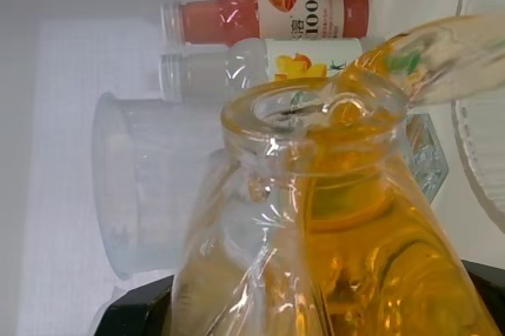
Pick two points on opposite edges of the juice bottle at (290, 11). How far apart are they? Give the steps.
Real size: about 19.9 cm
Edges: (162, 20), (368, 7)
Apparent size = sqrt((368 - 162)^2 + (20 - 7)^2) = 206 px
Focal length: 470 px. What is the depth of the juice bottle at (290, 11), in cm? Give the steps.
Depth = focal length * real size / apparent size = 470 * 19.9 / 206 = 45.4 cm
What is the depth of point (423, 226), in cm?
7.9
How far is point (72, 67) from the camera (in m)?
0.618
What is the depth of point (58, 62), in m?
0.613
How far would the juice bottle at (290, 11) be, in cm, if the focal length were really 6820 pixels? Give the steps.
Depth = focal length * real size / apparent size = 6820 * 19.9 / 206 = 658.8 cm
